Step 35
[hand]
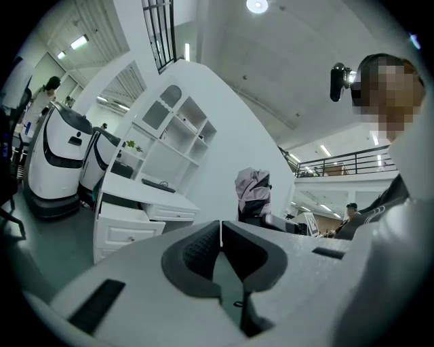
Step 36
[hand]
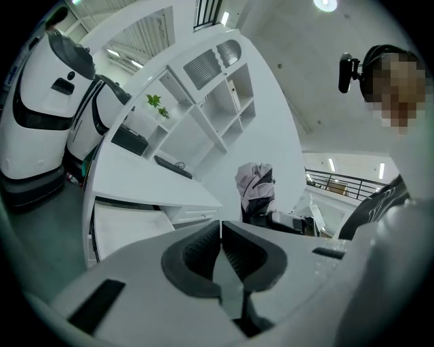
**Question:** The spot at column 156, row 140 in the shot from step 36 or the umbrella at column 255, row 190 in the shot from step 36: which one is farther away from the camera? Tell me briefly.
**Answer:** That's the spot at column 156, row 140 in the shot from step 36.

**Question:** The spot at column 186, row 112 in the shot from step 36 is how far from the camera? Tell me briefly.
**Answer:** Approximately 1.9 ft.

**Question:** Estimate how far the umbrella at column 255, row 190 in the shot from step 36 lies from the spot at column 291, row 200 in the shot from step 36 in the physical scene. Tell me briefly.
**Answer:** ~7.2 ft

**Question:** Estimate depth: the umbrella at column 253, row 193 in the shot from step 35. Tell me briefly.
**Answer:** Maybe 0.6 ft.

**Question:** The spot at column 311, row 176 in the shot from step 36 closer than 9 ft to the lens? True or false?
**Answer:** false

